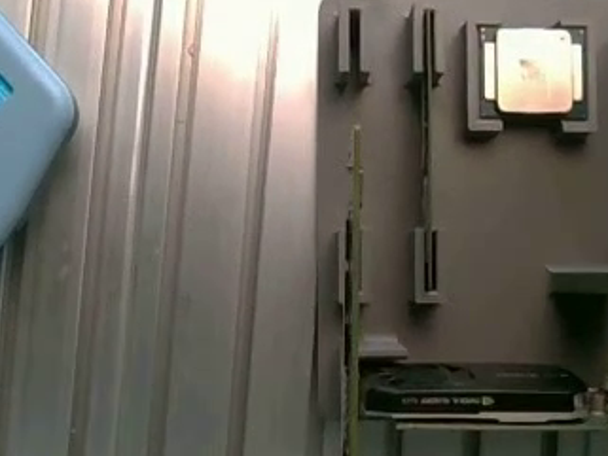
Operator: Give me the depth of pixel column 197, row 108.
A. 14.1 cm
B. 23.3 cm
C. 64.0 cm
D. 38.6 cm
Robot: D. 38.6 cm
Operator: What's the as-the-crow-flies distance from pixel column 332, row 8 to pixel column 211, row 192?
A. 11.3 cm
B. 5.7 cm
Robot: A. 11.3 cm
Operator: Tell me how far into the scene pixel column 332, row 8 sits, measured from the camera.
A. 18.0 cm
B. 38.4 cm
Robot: B. 38.4 cm
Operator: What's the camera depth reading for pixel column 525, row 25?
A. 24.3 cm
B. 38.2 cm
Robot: B. 38.2 cm
